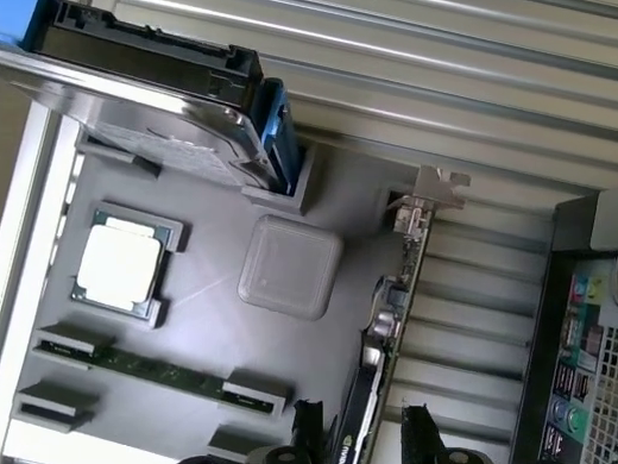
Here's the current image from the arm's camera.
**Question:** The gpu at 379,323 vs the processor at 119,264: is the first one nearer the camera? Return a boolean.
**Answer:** true

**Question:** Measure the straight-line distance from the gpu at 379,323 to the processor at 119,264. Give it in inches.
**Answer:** 6.1 inches

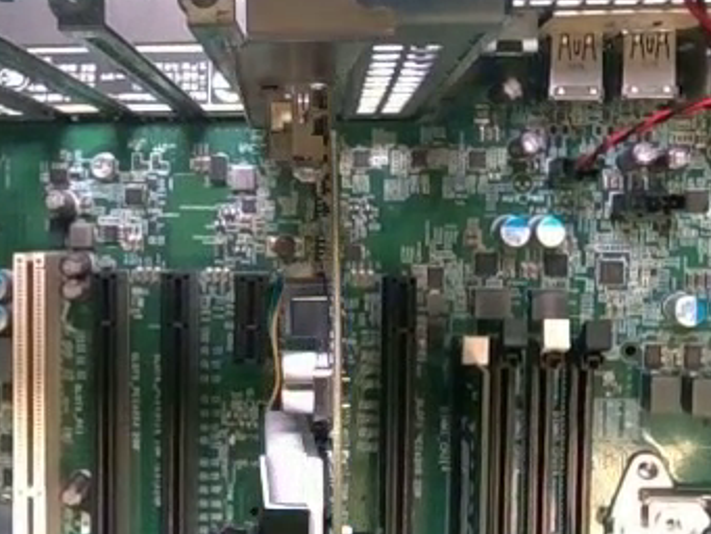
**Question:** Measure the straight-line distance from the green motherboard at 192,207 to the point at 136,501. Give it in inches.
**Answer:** 3.4 inches

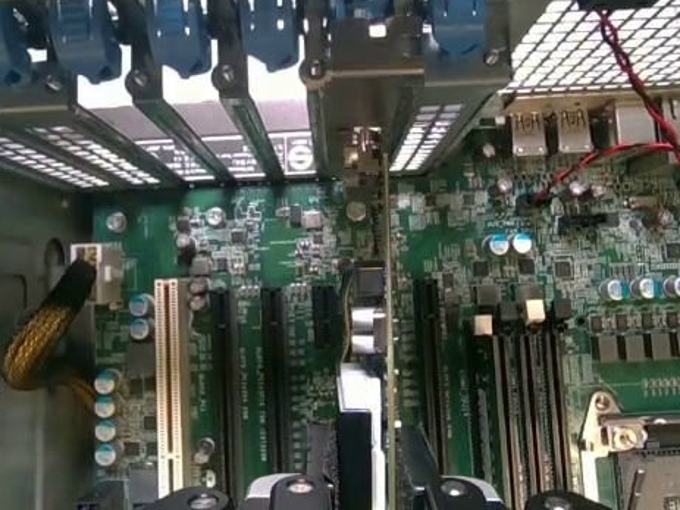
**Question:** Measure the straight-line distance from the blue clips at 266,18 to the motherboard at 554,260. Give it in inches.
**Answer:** 6.6 inches

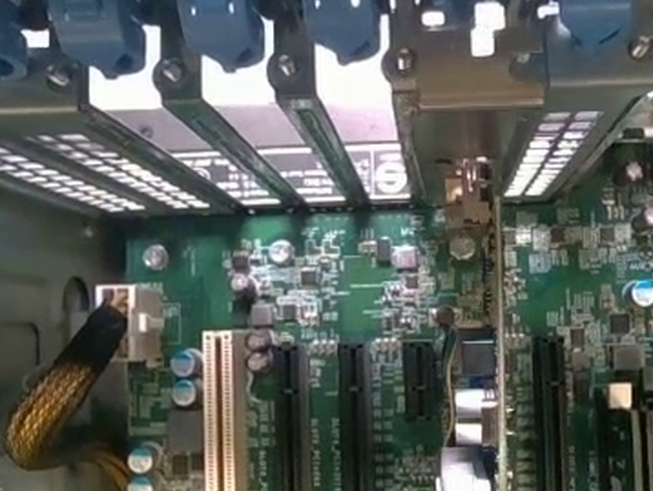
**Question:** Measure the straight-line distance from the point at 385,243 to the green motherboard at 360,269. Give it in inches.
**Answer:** 0.5 inches

